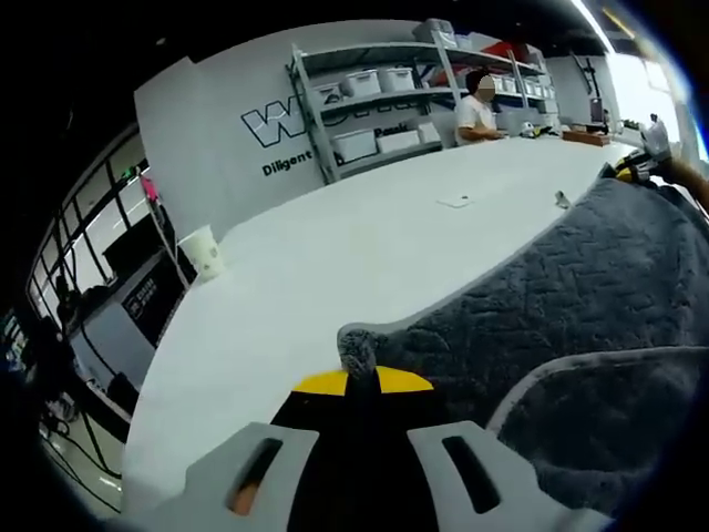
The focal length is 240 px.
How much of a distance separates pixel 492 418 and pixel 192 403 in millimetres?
206

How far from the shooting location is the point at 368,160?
2036 millimetres

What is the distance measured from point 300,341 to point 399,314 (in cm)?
7.6

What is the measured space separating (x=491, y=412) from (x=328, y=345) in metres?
0.114

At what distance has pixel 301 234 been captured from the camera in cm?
39.5

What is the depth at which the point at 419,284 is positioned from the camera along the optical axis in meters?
0.185

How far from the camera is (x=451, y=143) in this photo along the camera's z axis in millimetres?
1689

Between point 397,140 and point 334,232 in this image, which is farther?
point 397,140

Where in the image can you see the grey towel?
(576, 299)

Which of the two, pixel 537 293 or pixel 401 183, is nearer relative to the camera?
pixel 537 293

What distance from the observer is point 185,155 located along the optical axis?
1.740m

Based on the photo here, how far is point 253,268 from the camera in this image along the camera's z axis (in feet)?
1.086

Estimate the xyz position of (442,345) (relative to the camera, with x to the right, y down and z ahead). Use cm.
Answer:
(4.8, 4.6, 12.3)

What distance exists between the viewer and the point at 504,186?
0.324 m

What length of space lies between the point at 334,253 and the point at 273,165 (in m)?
2.326

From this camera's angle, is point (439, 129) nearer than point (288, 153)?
Yes

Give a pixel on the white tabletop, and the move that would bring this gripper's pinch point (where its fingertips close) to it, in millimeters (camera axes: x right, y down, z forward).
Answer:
[332, 266], offset (-26, -49, 132)

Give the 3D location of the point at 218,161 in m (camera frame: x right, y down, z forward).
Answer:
(-1.444, -1.073, 1.941)

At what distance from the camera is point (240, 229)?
0.647 m
